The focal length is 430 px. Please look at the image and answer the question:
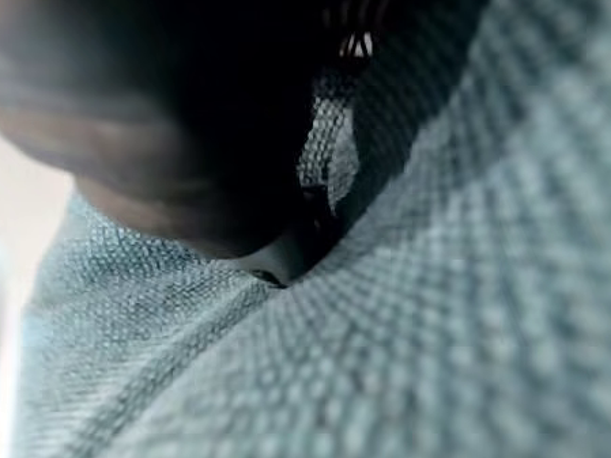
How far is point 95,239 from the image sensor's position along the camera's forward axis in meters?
0.11

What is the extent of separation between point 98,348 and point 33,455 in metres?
0.03

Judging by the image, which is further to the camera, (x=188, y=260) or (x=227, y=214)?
(x=188, y=260)

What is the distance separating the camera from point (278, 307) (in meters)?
0.08

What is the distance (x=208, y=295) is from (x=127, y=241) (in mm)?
26

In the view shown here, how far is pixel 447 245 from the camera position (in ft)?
0.20

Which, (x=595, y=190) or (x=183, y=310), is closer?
(x=595, y=190)

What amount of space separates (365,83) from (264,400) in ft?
0.20

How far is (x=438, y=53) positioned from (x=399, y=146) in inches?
0.63

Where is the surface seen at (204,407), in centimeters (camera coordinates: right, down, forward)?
(-1.6, 2.8, 6.6)

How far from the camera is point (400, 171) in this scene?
78mm

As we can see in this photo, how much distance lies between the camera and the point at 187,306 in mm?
100

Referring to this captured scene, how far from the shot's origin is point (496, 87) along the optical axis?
62mm

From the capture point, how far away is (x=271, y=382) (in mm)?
62

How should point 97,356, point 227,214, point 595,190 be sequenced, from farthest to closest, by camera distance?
point 97,356 > point 227,214 > point 595,190

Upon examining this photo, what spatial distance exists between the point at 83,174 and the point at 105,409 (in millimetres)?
56

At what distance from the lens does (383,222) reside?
0.08m

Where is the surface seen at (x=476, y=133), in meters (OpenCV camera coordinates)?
(0.025, -0.014, 0.064)

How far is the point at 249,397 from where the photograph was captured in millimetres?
62

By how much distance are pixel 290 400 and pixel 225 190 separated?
0.03m

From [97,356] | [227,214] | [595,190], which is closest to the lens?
[595,190]

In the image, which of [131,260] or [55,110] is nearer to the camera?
[55,110]

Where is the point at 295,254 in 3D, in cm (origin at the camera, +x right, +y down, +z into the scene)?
(-0.2, 0.5, 8.9)
